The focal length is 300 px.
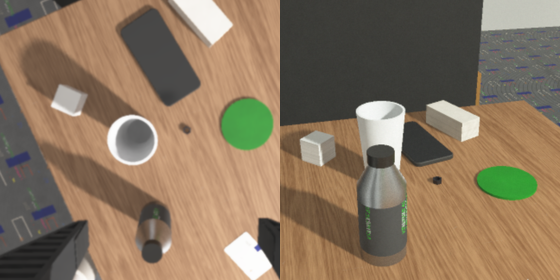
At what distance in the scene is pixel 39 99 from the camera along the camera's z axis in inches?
20.94

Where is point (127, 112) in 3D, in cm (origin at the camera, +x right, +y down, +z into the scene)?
(-2.1, -4.7, 52.2)

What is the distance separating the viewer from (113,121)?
1.725ft

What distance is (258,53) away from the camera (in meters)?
0.49

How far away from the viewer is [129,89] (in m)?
0.52

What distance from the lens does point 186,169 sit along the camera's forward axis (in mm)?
526

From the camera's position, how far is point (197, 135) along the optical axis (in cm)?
51.6

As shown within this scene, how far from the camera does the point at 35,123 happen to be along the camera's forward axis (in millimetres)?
539

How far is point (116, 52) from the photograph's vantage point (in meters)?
0.51

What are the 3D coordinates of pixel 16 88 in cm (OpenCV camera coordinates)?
(-21.2, -8.9, 53.3)

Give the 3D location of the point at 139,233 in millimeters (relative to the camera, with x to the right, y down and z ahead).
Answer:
(-1, 140, 445)

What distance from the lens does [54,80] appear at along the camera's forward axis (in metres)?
0.53
